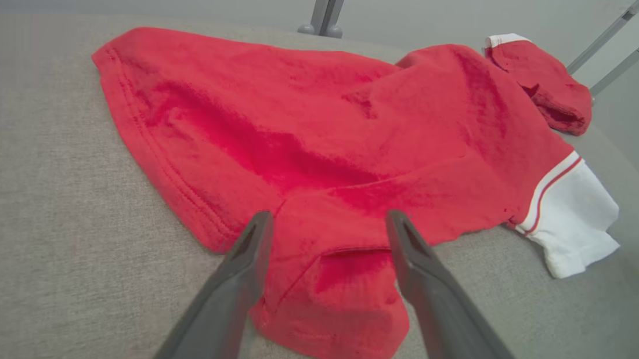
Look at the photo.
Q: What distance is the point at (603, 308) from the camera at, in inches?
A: 9.3 inches.
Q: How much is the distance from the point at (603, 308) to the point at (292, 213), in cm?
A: 29.9 centimetres.
